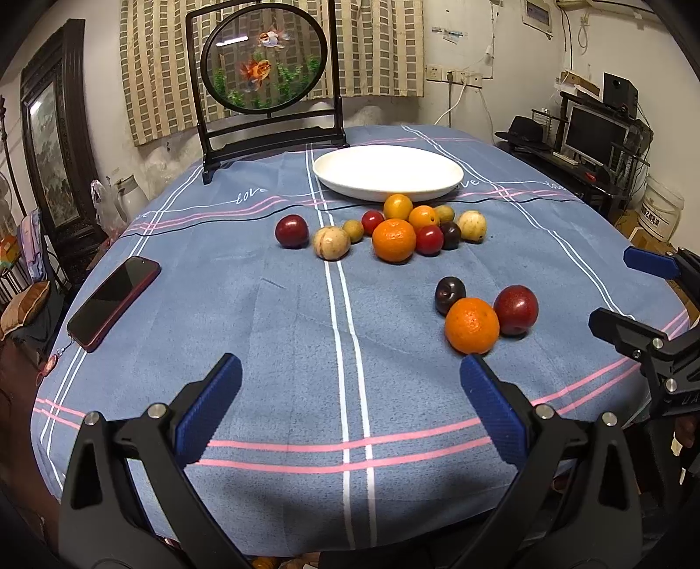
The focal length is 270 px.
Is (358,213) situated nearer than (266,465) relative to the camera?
No

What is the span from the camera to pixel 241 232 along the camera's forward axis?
1.123 ft

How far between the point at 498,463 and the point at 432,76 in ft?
4.914

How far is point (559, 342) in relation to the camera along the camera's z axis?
17.7 cm

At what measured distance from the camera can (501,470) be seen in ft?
0.356

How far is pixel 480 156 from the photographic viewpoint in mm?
541

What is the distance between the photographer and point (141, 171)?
1069 mm

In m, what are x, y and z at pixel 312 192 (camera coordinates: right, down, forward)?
(-0.062, -0.141, 0.427)

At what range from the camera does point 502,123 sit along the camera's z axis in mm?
1203

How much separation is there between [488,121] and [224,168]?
1.412 metres

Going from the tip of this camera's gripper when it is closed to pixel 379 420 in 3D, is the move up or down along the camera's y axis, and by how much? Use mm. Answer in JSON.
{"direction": "down", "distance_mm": 51}

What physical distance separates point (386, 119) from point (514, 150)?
72.5 centimetres

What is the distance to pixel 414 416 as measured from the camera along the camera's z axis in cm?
14.4

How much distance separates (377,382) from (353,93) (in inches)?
48.51

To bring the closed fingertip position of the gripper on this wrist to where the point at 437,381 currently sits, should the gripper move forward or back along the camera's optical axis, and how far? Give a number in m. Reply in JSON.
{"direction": "forward", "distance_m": 0.034}

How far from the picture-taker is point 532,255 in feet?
0.902

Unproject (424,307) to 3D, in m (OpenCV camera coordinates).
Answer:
(0.065, 0.026, 0.228)

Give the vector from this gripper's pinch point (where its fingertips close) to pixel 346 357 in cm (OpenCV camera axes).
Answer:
(-0.2, 2.2, 5.6)

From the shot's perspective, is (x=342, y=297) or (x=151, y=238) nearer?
(x=342, y=297)

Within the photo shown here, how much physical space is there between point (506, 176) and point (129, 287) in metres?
0.666

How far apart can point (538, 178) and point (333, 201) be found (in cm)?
45.5

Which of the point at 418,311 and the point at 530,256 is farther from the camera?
the point at 530,256

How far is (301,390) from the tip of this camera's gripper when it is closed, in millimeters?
67

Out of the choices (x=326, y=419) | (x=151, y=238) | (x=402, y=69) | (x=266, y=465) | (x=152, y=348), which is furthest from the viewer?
(x=402, y=69)

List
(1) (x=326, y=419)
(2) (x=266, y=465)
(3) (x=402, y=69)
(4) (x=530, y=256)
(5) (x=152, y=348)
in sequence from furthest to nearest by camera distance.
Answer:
(3) (x=402, y=69) → (4) (x=530, y=256) → (5) (x=152, y=348) → (1) (x=326, y=419) → (2) (x=266, y=465)

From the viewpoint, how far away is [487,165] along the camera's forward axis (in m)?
0.499

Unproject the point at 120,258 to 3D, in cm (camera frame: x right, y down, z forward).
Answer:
(-35.9, -3.1, 30.7)
